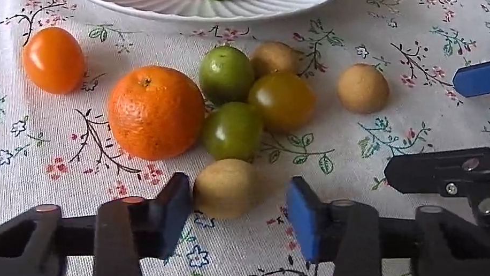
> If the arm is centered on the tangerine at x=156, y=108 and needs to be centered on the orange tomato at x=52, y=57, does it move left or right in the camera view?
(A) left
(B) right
A
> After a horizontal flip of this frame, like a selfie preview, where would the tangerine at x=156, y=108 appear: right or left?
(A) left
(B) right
B
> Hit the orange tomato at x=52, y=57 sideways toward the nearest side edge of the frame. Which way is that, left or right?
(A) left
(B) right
A
